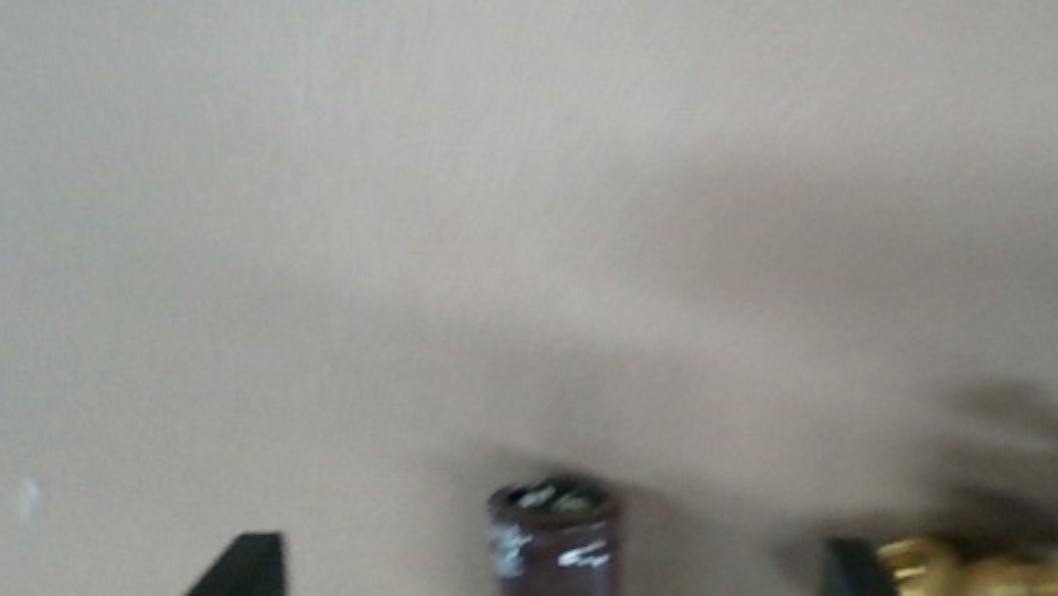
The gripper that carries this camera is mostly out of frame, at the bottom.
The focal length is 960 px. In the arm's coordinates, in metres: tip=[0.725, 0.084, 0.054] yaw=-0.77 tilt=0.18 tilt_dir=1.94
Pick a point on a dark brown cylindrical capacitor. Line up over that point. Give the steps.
Dark brown cylindrical capacitor: pixel (559, 523)
Going straight down, the gripper lands at: (585, 537)
Offset right in the image ≈ -0.005 m
Offset up in the image ≈ 0.002 m
Image right, in the arm's axes = (cos(yaw), sin(yaw)) = (cos(-0.77), sin(-0.77)) = (0.718, -0.696)
Image up, in the arm's axes = (-sin(yaw), cos(yaw)) = (0.696, 0.718)
Move = offset right × image right + offset up × image up = -0.005 × (0.718, -0.696) + 0.002 × (0.696, 0.718) = (-0.002, 0.005) m
Target = tip + move = (0.725, 0.084) + (-0.002, 0.005) = (0.723, 0.089) m
Length of the move = √((-0.002)² + 0.005²) = 0.005 m
Lined up before moving (within 0.02 m)? 0.005 < 0.02, so yes
